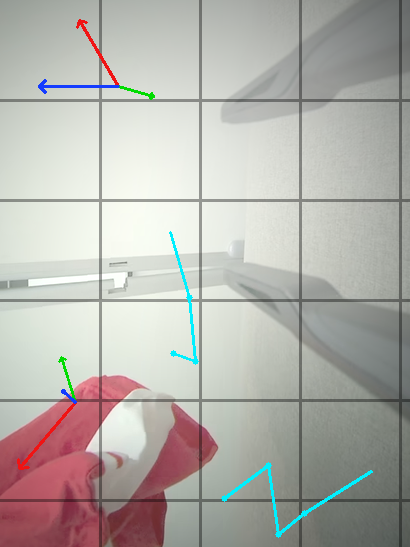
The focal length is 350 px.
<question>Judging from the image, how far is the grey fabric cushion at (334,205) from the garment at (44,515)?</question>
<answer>Approximately 292 millimetres</answer>
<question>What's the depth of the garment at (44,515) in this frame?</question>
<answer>Approximately 216 millimetres</answer>
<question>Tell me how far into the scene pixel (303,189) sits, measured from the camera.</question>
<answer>Approximately 334 millimetres</answer>
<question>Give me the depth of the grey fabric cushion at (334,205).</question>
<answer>Approximately 299 millimetres</answer>
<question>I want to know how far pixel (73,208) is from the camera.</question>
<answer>Approximately 648 millimetres</answer>
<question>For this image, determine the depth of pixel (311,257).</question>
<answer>Approximately 335 millimetres</answer>
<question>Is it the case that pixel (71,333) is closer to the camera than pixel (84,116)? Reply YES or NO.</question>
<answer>NO</answer>
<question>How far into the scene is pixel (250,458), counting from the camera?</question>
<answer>Approximately 504 millimetres</answer>
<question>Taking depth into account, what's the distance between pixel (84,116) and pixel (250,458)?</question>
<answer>Approximately 609 millimetres</answer>
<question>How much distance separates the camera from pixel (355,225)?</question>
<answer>Approximately 280 millimetres</answer>
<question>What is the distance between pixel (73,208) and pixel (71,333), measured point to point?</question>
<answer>Approximately 244 millimetres</answer>
